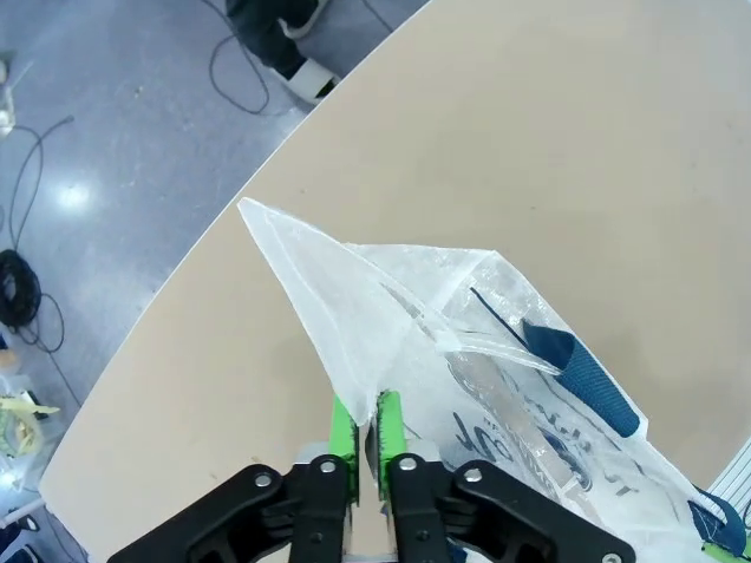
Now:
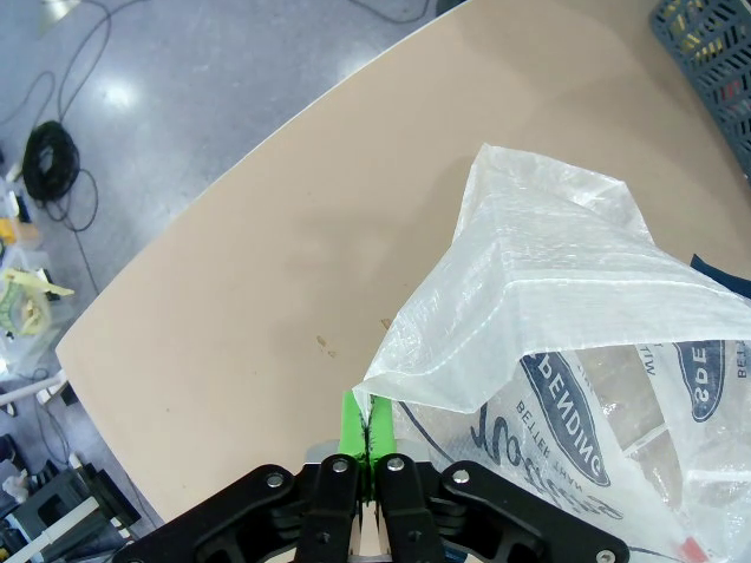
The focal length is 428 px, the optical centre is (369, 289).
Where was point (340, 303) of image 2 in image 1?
[216, 451]
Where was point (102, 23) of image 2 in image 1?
[34, 149]
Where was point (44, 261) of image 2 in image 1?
[26, 383]
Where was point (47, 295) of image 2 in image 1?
[36, 415]
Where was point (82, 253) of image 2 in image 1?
[59, 372]
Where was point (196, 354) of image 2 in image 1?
[131, 494]
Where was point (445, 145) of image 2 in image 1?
[262, 314]
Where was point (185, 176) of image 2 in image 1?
[135, 290]
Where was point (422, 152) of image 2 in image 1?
[245, 324]
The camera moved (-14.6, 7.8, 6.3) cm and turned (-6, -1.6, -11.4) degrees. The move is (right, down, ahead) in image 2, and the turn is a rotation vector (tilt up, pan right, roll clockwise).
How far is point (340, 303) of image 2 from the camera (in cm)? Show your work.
Same point in image 1: (216, 451)
Lens distortion: too large to triangulate
Depth by eye ≈ 35.3 cm
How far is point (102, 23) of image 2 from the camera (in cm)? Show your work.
Same point in image 1: (34, 149)
Lens distortion: too large to triangulate
Depth by eye ≈ 128.5 cm
